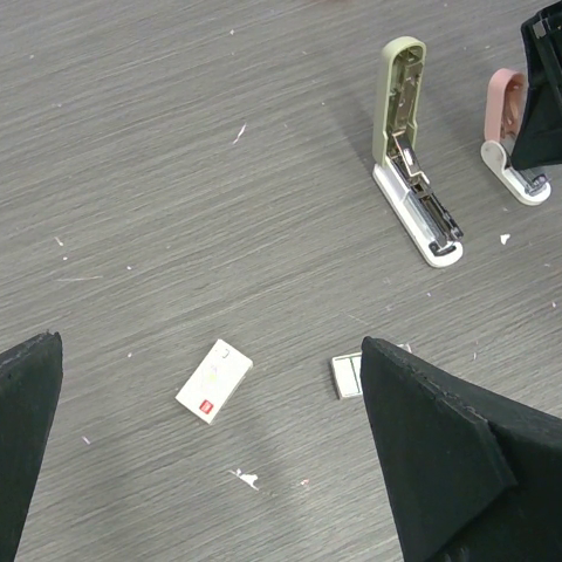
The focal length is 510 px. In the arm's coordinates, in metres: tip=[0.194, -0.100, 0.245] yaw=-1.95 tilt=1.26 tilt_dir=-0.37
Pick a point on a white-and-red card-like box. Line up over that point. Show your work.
White-and-red card-like box: at (224, 368)
Where the gripper would land: (230, 432)
Offset right in the picture ≈ -0.004 m
Offset up in the picture ≈ 0.043 m
Picture right, in the arm's axes = (cos(yaw), sin(yaw)) = (cos(-1.95), sin(-1.95)) = (-0.370, -0.929)
Picture up, in the arm's axes = (-sin(yaw), cos(yaw)) = (0.929, -0.370)
Move = offset right * picture right + offset up * picture up = -0.004 * (-0.370, -0.929) + 0.043 * (0.929, -0.370) = (0.041, -0.012) m
Goal = tip + move = (0.194, -0.100) + (0.041, -0.012) = (0.235, -0.112) m
Length of the move = sqrt(0.041^2 + (-0.012)^2) = 0.043 m
Lined up already (within 0.02 m)? 0.043 >= 0.02, so no
